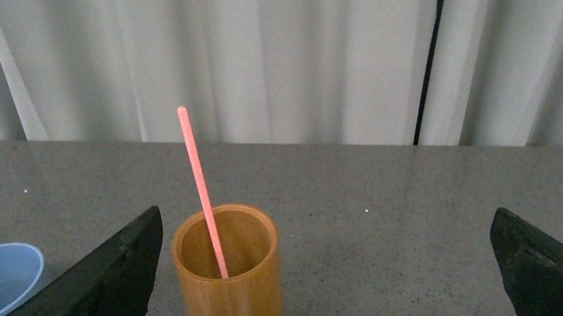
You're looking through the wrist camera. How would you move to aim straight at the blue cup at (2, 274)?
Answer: left: 24.8 cm and down: 20.5 cm
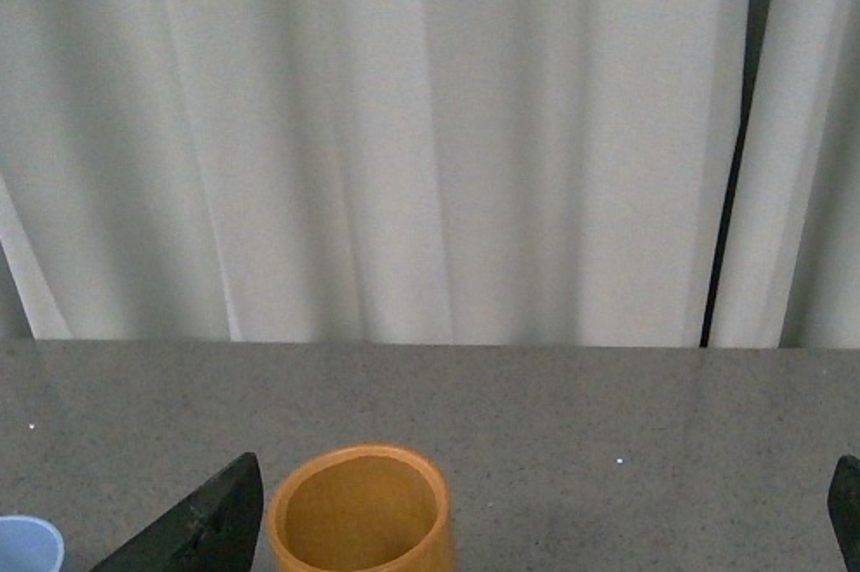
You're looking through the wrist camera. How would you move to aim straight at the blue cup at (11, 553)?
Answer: left: 23.7 cm and down: 19.9 cm
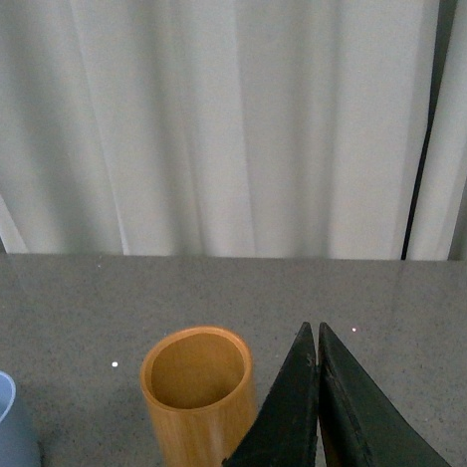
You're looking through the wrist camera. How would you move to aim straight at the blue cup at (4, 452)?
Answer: left: 19.7 cm and down: 19.7 cm
